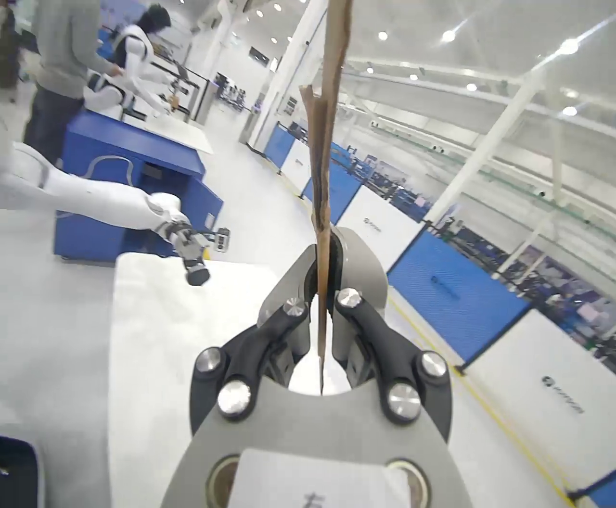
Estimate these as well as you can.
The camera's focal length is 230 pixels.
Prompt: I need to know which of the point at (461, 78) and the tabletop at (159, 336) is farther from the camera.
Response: Probably the point at (461, 78).

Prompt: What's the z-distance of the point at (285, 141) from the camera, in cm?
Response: Somewhere near 576.8 centimetres.

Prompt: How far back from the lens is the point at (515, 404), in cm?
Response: I'd say 225.0 centimetres.

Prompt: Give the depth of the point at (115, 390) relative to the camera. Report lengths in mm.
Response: It's 428 millimetres away.

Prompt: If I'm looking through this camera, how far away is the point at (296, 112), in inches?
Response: I'd estimate 212.8 inches.

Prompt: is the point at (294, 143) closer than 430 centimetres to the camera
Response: no

